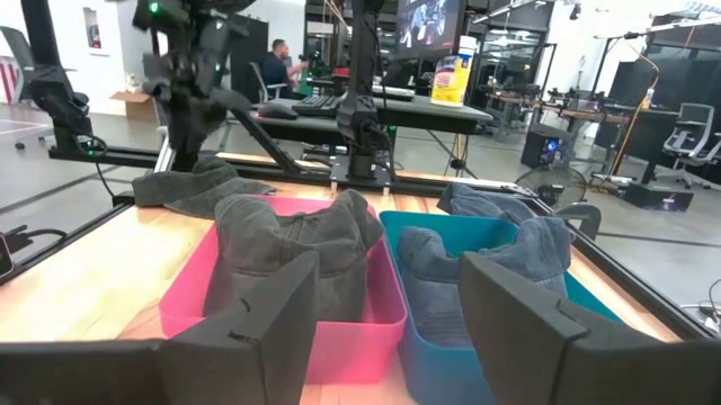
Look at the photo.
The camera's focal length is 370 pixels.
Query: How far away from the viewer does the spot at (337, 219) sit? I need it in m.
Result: The depth is 0.327m.
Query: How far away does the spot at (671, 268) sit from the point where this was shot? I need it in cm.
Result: Estimated at 242.8cm.
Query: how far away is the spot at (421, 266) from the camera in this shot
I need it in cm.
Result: Its depth is about 37.1cm.
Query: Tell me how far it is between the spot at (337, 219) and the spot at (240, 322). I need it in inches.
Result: Approximately 10.4in.
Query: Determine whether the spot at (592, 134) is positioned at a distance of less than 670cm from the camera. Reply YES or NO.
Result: YES
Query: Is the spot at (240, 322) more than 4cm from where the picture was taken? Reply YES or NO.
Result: YES
